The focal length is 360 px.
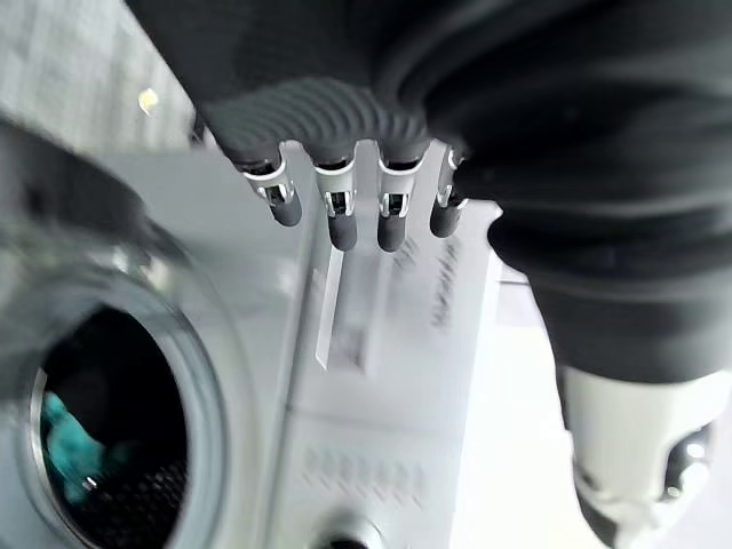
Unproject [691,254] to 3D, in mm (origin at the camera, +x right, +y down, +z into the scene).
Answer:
(45, -6, 51)

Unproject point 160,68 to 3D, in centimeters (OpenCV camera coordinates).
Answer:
(-46.8, -49.7, 78.6)

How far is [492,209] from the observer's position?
9.65 inches

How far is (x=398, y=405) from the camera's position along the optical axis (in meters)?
0.265

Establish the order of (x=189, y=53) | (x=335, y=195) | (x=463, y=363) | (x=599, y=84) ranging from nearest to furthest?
(x=599, y=84), (x=189, y=53), (x=335, y=195), (x=463, y=363)

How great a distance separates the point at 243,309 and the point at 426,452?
177 millimetres

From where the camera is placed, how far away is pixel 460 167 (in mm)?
67

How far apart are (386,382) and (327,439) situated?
0.064 meters

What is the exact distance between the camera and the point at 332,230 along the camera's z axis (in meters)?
0.182

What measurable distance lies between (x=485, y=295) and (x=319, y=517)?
0.684ft

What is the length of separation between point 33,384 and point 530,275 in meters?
0.530

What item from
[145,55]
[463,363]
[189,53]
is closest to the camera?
[189,53]

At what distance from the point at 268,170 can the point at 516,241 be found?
84 millimetres

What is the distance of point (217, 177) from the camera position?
0.288 meters

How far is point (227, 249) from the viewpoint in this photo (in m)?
0.288

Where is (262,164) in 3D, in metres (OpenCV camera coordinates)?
(-0.033, -0.039, 0.107)

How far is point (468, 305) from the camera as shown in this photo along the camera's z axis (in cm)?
25.2

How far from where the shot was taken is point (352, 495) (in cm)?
27.0

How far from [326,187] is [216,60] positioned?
8.5 cm

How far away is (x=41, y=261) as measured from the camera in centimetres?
32.5

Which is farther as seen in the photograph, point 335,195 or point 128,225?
point 128,225

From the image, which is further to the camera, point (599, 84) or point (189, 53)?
point (189, 53)
